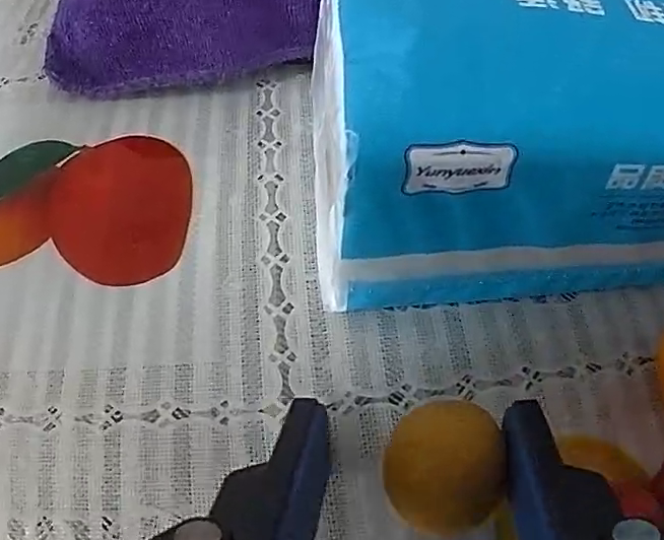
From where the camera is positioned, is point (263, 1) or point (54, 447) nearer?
point (54, 447)

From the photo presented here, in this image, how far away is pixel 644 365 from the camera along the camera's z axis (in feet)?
0.451

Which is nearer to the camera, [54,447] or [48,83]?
[54,447]

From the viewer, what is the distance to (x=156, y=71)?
0.179 meters

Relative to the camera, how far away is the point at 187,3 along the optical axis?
0.539 feet

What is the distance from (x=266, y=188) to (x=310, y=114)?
3.1 centimetres

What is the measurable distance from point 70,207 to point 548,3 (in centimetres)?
13.2

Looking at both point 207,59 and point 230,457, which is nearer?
point 230,457

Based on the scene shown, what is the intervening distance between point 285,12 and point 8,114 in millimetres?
98

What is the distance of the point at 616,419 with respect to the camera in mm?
130

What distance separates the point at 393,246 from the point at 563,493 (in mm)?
58

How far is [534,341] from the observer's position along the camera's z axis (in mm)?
142

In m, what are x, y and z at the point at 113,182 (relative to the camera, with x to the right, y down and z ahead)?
(-0.062, -0.024, 0.168)

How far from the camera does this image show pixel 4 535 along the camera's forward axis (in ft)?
0.370

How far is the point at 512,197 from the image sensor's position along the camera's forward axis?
0.359ft

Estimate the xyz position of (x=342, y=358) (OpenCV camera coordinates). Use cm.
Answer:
(0.2, 2.0, 14.0)

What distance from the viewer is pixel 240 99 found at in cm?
18.6

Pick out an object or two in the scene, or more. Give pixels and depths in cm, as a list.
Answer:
- yellow fruit (446, 463): 10.4 cm
